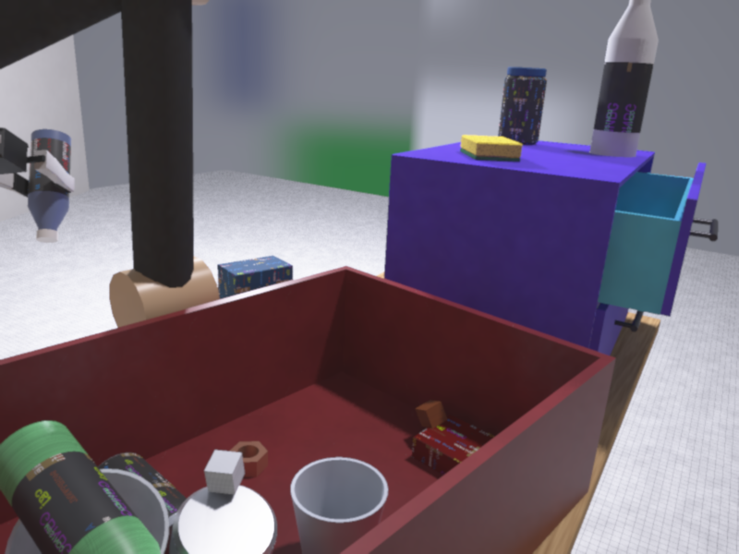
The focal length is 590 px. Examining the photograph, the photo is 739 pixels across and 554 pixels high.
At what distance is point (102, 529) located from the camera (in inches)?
15.65

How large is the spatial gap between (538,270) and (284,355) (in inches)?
14.33

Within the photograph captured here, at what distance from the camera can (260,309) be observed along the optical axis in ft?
2.477

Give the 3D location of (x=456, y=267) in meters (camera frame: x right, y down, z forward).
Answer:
(0.127, -0.014, 0.859)

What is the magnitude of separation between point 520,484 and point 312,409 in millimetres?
362

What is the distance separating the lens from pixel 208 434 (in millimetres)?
737

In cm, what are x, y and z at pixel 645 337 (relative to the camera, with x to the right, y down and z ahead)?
(51.6, 11.3, 110.2)

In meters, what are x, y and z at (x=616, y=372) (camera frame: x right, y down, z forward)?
(0.403, 0.156, 0.960)

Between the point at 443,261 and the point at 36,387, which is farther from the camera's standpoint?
the point at 443,261

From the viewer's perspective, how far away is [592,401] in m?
0.598

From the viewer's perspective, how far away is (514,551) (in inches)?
21.30

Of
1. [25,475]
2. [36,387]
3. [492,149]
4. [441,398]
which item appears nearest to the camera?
[25,475]

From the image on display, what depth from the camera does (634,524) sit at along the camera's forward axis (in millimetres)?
1579

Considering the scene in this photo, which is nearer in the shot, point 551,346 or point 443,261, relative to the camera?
point 551,346

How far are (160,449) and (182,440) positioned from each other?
0.029 m

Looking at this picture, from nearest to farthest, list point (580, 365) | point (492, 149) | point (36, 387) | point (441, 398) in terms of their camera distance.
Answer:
point (36, 387)
point (580, 365)
point (441, 398)
point (492, 149)

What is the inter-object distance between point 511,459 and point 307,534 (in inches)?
7.39

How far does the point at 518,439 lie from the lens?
0.477 m

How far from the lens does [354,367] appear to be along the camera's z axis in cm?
88.9

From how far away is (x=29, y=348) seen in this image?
2357 mm

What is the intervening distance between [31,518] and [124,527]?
0.227ft

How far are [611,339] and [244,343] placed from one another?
58.5 centimetres

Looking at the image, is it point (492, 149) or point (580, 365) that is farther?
point (492, 149)
